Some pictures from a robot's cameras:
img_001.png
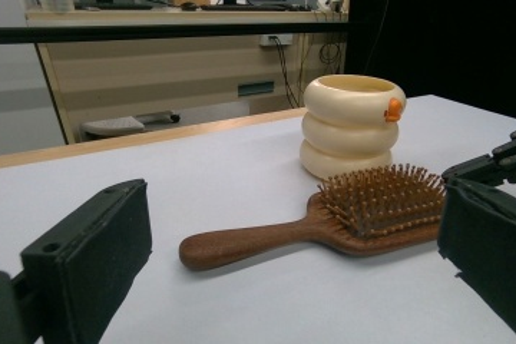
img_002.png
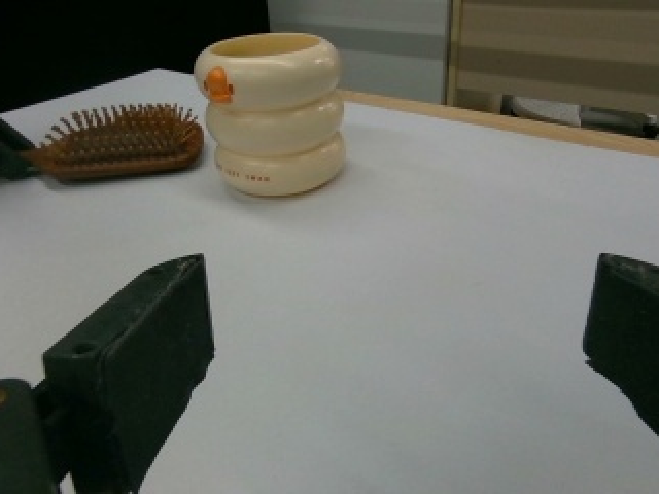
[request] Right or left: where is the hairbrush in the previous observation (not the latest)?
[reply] right
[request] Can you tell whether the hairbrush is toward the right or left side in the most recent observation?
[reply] left
